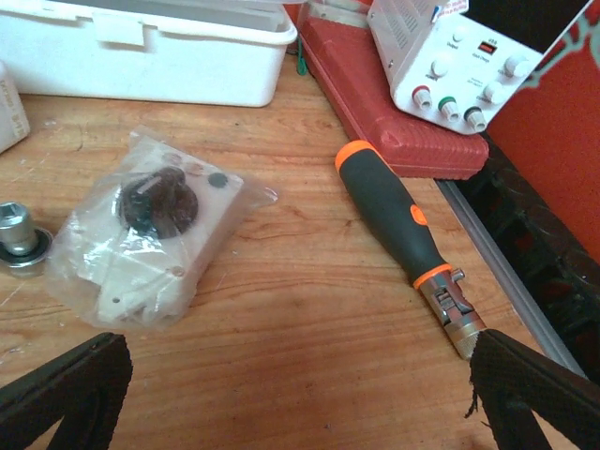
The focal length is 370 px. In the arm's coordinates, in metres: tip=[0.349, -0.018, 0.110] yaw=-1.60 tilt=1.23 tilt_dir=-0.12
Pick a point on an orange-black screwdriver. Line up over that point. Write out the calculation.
Orange-black screwdriver: pixel (390, 213)
Where the gripper would land: (249, 437)
Gap right in the image: about 0.077 m
Gap up in the image: about 0.131 m
Image right, in the arm's axes = (cos(yaw), sin(yaw)) = (cos(-1.60), sin(-1.60)) = (-0.029, -1.000)
Image up, in the arm's axes = (-sin(yaw), cos(yaw)) = (1.000, -0.029)
Move = gap right * image right + gap up * image up = 0.077 * (-0.029, -1.000) + 0.131 * (1.000, -0.029) = (0.129, -0.081) m
New position = tip + move = (0.349, -0.018) + (0.129, -0.081) = (0.478, -0.099) m
Distance to move = sqrt(0.129^2 + (-0.081)^2) = 0.152 m
Lined up before moving (within 0.02 m)? 0.152 >= 0.02, so no
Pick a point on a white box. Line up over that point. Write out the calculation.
White box: pixel (216, 52)
Where the gripper would land: (249, 437)
Gap right in the image: about -0.060 m
Gap up in the image: about 0.248 m
Image right, in the arm's axes = (cos(yaw), sin(yaw)) = (cos(-1.60), sin(-1.60)) = (-0.029, -1.000)
Image up, in the arm's axes = (-sin(yaw), cos(yaw)) = (1.000, -0.029)
Move = gap right * image right + gap up * image up = -0.060 * (-0.029, -1.000) + 0.248 * (1.000, -0.029) = (0.250, 0.053) m
New position = tip + move = (0.349, -0.018) + (0.250, 0.053) = (0.599, 0.035) m
Distance to move = sqrt(0.250^2 + 0.053^2) = 0.256 m
Lined up before moving (within 0.02 m)? 0.256 >= 0.02, so no
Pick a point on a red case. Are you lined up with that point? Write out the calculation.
Red case: pixel (417, 147)
Where the gripper would land: (249, 437)
Gap right in the image: about 0.109 m
Gap up in the image: about 0.203 m
Image right, in the arm's axes = (cos(yaw), sin(yaw)) = (cos(-1.60), sin(-1.60)) = (-0.029, -1.000)
Image up, in the arm's axes = (-sin(yaw), cos(yaw)) = (1.000, -0.029)
Move = gap right * image right + gap up * image up = 0.109 * (-0.029, -1.000) + 0.203 * (1.000, -0.029) = (0.200, -0.115) m
New position = tip + move = (0.349, -0.018) + (0.200, -0.115) = (0.549, -0.133) m
Distance to move = sqrt(0.200^2 + (-0.115)^2) = 0.231 m
Lined up (within 0.02 m)? 0.231 >= 0.02, so no
